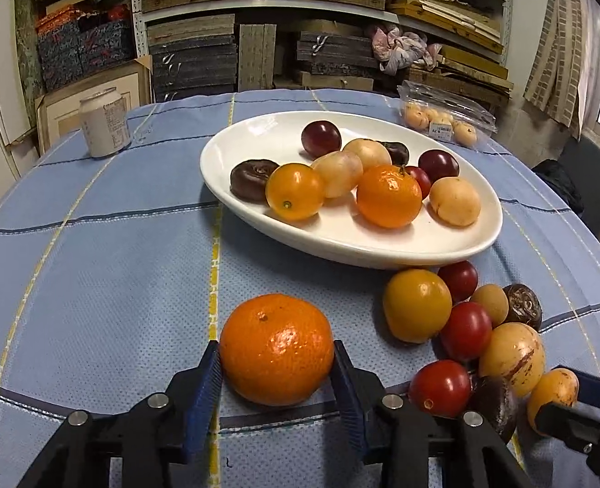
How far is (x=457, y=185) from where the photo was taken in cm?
19.6

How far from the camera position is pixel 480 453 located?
47mm

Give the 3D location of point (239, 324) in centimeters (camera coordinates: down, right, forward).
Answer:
(3.1, -2.3, 10.4)

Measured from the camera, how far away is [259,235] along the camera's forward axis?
193 mm

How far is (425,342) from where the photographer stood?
14.0 centimetres

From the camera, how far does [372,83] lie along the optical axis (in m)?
1.197

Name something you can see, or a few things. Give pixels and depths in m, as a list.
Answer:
- white plate (367, 249): 0.132 m
- blue cloth (92, 285): 0.149 m
- mandarin (276, 349): 0.096 m

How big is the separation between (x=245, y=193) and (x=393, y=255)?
11.0cm

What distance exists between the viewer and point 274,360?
0.094 metres

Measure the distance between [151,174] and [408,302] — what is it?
0.869ft

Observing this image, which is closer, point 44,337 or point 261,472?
point 261,472

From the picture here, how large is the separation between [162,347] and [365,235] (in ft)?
0.472

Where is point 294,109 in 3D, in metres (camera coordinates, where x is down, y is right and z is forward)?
(-0.225, -0.006, 0.434)

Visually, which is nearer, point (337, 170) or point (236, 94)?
point (337, 170)

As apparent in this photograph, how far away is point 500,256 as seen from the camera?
0.200 metres

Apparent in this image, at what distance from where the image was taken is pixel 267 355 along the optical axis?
0.094 m

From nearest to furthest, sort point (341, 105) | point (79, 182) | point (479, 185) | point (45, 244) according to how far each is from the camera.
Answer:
point (45, 244) → point (479, 185) → point (79, 182) → point (341, 105)

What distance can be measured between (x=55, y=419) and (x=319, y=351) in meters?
0.144
